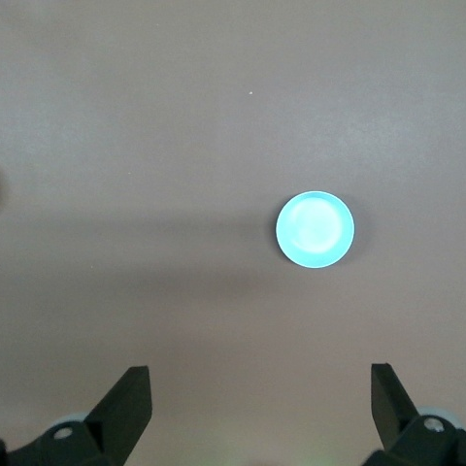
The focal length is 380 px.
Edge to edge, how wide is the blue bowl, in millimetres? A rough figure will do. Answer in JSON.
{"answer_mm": 126}
